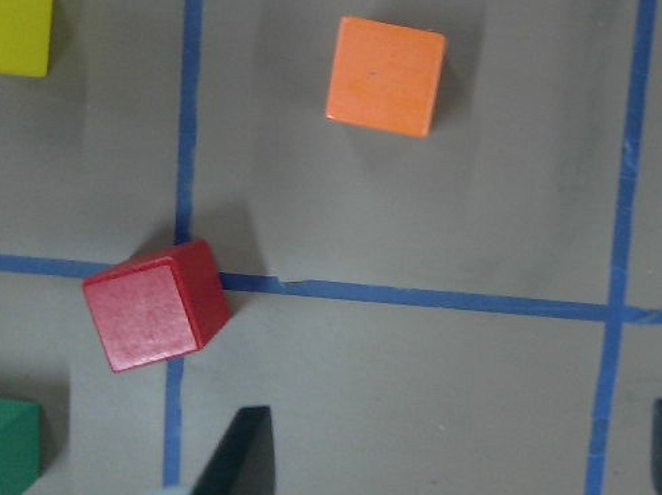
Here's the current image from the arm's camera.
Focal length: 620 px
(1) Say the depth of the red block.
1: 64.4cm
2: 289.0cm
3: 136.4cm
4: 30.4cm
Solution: 4: 30.4cm
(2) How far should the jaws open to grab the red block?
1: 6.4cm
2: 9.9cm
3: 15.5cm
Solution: 1: 6.4cm
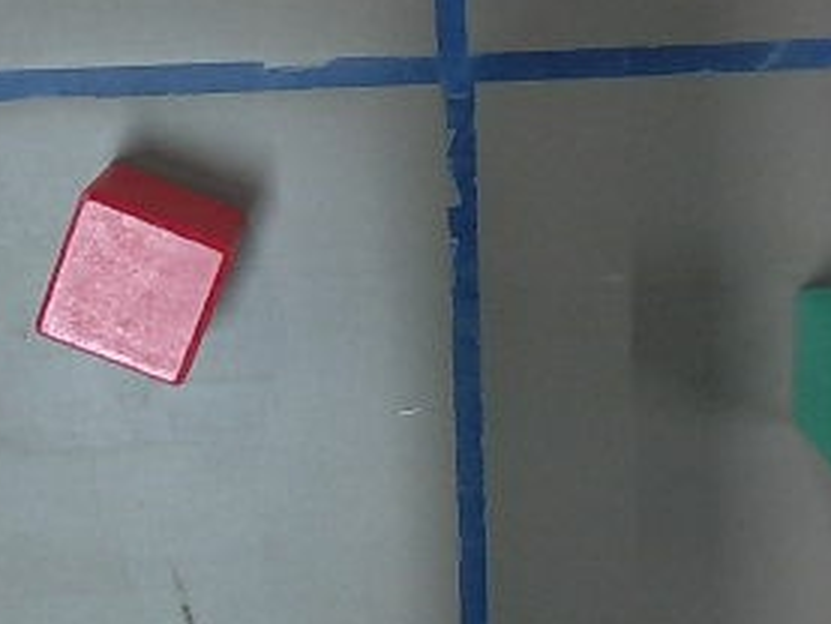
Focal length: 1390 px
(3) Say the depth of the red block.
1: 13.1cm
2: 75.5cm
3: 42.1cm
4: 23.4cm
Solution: 3: 42.1cm
